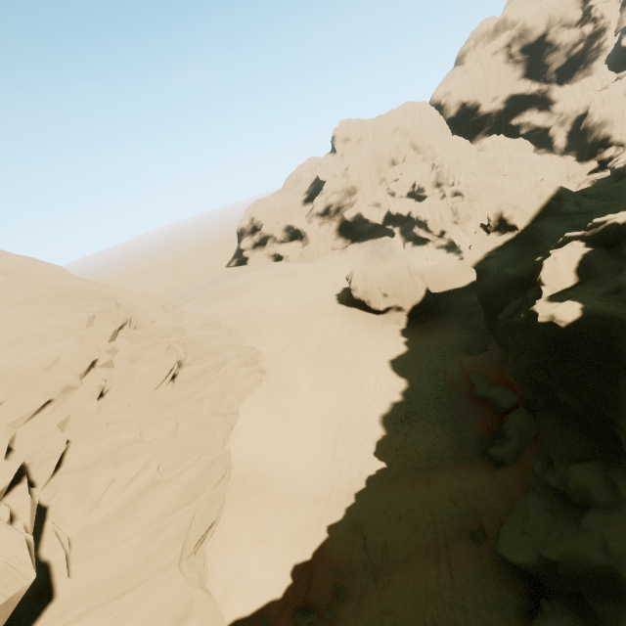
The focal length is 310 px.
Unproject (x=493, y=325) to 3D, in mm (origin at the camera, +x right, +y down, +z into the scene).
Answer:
(12756, 864, 22125)

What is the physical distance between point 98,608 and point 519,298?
2086 cm

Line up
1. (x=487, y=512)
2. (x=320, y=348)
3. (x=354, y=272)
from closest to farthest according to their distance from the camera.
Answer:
(x=487, y=512)
(x=320, y=348)
(x=354, y=272)

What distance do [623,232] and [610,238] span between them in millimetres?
573

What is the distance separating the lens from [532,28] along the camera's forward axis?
242ft

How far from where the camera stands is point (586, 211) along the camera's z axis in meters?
22.5

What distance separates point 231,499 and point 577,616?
12.7 m

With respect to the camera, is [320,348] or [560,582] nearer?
[560,582]

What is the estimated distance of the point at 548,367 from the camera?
40.4 feet

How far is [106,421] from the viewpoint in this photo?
44.3ft

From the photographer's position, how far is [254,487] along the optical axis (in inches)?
622

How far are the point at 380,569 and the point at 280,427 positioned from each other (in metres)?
9.60

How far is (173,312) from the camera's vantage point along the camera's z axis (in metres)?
33.9

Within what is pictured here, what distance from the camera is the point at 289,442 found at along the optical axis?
19.9m

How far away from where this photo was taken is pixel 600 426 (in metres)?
10.7

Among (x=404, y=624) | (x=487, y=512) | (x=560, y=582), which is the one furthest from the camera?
(x=487, y=512)

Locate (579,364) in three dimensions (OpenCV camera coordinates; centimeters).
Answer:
(965, 186, 1133)

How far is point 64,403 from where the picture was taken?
12.1 metres

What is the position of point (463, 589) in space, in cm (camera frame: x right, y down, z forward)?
(539, 992, 1124)

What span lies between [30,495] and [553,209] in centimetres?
3364

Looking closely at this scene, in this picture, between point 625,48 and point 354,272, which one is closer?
point 354,272

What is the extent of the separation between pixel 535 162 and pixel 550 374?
7189 centimetres
